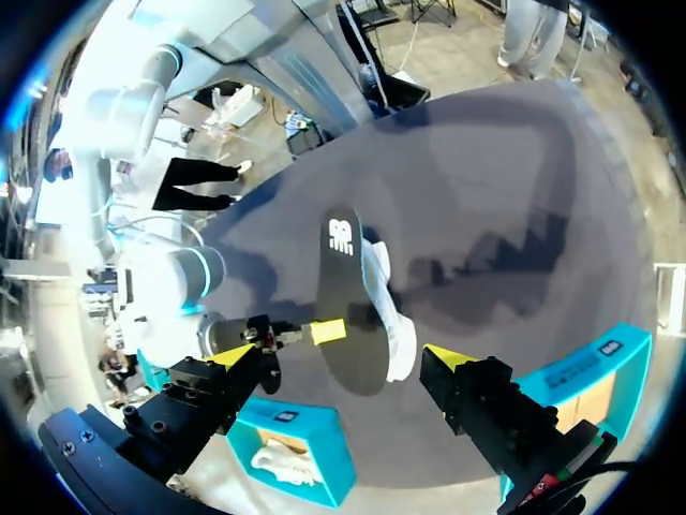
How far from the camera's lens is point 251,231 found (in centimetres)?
62.2

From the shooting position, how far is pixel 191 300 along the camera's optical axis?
1.038ft

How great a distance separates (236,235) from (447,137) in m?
0.640

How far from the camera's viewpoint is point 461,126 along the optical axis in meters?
0.384

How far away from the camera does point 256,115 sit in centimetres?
176.1

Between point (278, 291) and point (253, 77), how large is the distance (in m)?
0.682

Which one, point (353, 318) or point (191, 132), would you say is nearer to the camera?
point (353, 318)

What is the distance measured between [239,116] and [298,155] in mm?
1260

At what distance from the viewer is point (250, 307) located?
617 millimetres

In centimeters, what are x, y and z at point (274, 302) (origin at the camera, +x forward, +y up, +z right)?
(57.5, -10.3, -17.5)

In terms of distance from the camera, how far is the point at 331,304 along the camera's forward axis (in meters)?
0.278

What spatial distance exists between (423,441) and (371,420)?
0.145 m

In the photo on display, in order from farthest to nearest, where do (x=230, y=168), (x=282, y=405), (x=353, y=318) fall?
(x=230, y=168)
(x=282, y=405)
(x=353, y=318)

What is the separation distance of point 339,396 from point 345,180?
515 mm

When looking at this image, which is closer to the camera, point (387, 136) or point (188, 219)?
point (387, 136)

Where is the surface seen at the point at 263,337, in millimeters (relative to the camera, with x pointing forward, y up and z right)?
(255, -91, -95)

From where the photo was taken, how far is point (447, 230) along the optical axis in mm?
402

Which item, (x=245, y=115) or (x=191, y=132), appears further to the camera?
(x=191, y=132)

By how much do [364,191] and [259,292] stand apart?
38.5cm

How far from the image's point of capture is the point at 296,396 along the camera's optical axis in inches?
21.31

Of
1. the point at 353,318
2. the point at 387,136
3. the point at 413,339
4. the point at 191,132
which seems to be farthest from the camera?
the point at 191,132

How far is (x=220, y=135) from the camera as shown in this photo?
6.229 ft

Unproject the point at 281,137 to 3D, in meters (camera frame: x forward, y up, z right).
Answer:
(1.574, 0.997, -0.478)
